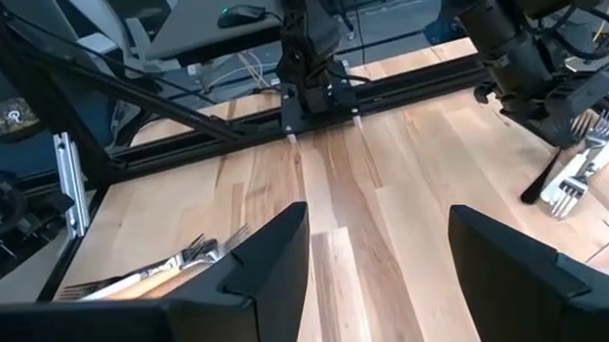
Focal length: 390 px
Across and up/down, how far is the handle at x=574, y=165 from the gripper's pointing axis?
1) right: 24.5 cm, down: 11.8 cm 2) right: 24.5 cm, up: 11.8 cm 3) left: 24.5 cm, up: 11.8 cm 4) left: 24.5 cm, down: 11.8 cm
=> 1
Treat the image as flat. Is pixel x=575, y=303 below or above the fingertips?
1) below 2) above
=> 1
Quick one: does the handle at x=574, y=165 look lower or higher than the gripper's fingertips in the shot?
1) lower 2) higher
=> 2
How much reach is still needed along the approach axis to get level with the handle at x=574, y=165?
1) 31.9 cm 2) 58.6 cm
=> 1
